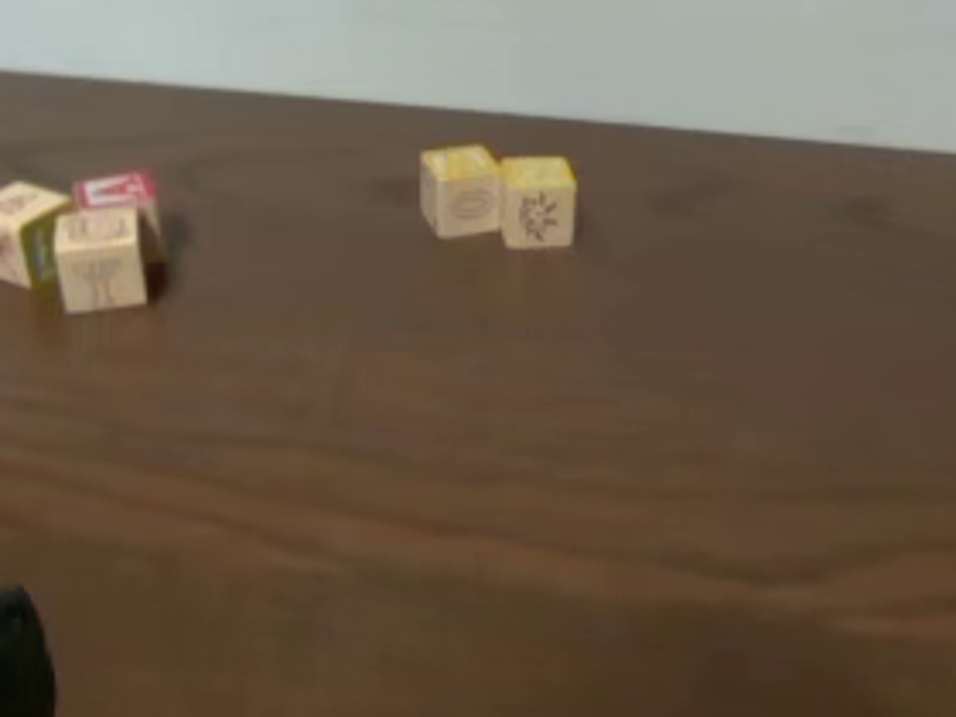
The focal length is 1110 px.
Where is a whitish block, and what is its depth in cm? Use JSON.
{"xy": [93, 237], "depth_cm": 41.6}
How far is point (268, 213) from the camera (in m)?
0.50
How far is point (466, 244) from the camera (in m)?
0.49
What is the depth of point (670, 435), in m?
0.38
